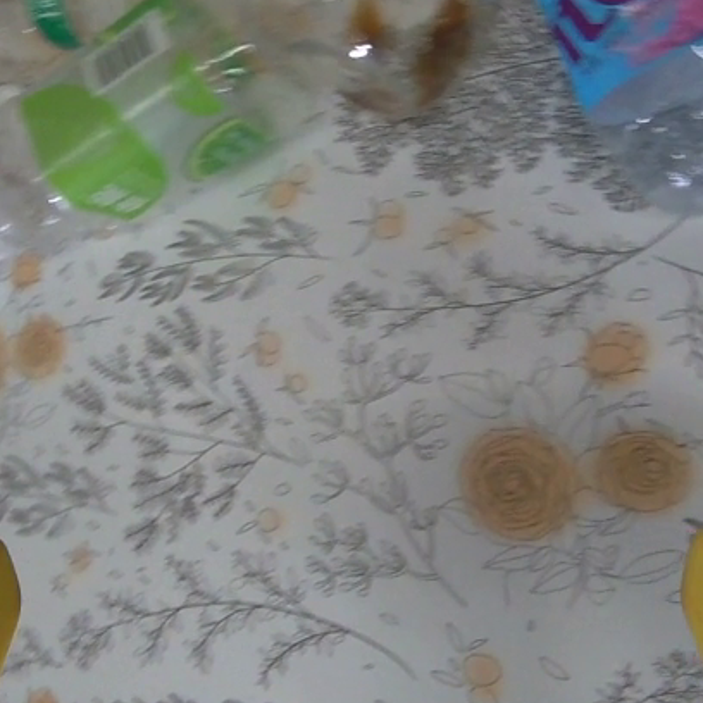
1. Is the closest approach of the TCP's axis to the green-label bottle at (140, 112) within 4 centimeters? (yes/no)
No.
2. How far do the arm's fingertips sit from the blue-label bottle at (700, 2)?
169 millimeters.
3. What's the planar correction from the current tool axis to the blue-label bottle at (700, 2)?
Right: 93 millimeters, then up: 71 millimeters.
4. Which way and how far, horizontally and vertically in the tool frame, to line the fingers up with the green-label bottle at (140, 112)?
Left: 70 millimeters, then up: 36 millimeters.
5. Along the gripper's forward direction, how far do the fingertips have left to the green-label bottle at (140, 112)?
170 millimeters.
